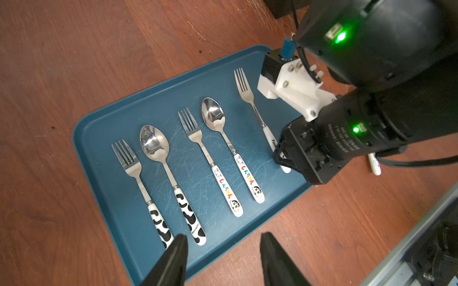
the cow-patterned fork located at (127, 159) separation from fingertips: 21 centimeters
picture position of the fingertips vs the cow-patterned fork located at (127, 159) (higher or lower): lower
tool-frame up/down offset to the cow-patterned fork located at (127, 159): 4 centimeters down
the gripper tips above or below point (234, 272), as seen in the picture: above
